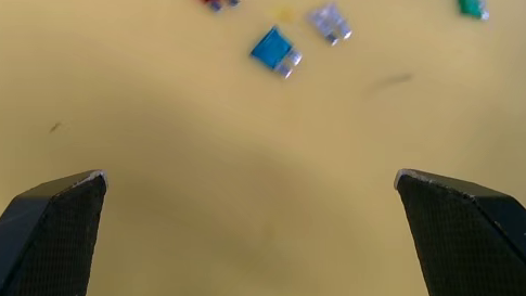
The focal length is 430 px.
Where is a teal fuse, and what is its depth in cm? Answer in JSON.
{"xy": [274, 51], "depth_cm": 18.2}
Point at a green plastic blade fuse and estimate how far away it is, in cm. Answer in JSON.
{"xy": [473, 5], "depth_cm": 22.9}
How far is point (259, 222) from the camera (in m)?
0.14
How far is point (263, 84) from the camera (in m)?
0.17
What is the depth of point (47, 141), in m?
0.14
